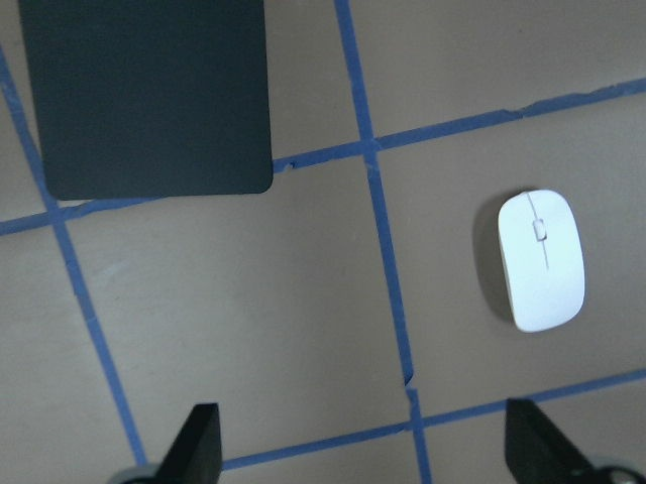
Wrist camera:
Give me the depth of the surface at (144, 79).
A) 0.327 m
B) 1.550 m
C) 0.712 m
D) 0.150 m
A) 0.327 m
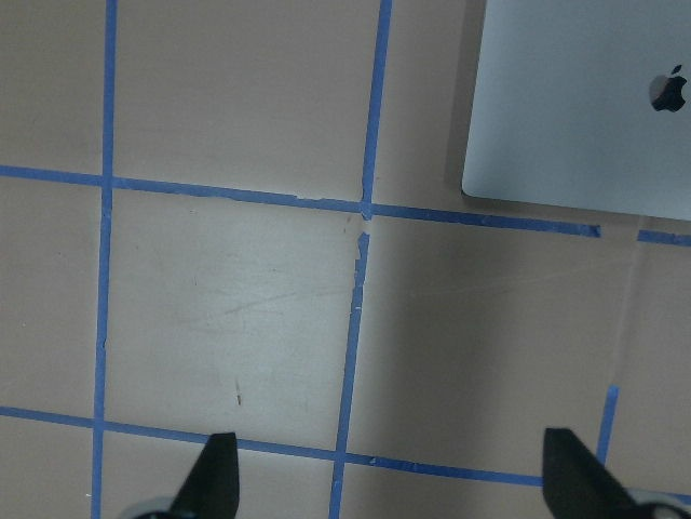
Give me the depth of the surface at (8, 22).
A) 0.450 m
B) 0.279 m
A) 0.450 m
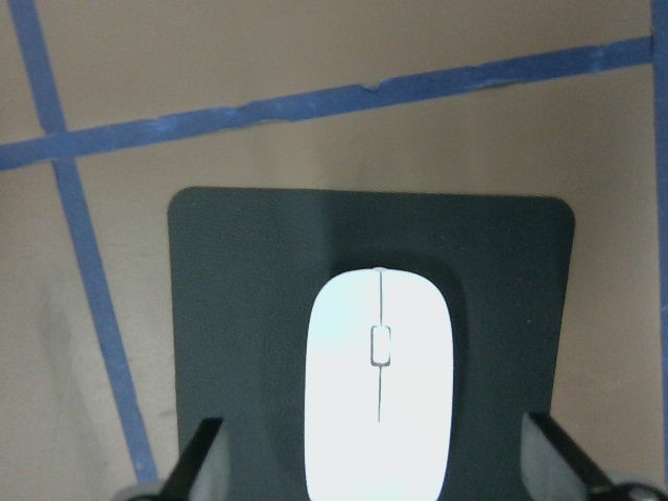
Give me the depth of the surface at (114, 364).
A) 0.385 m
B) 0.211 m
B) 0.211 m
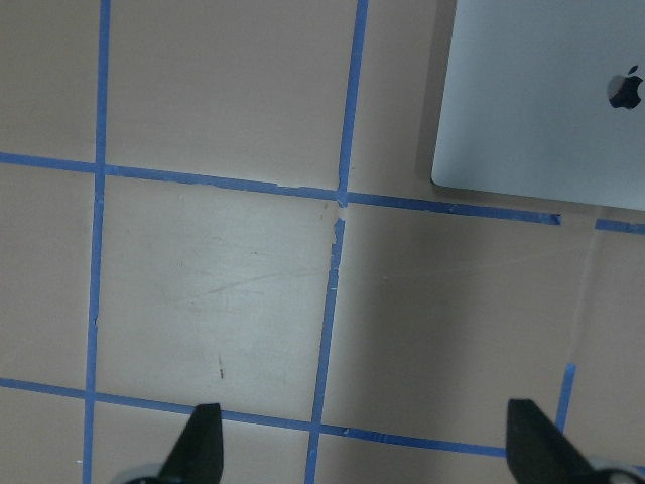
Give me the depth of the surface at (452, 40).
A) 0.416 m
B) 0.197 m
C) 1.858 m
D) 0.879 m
A) 0.416 m
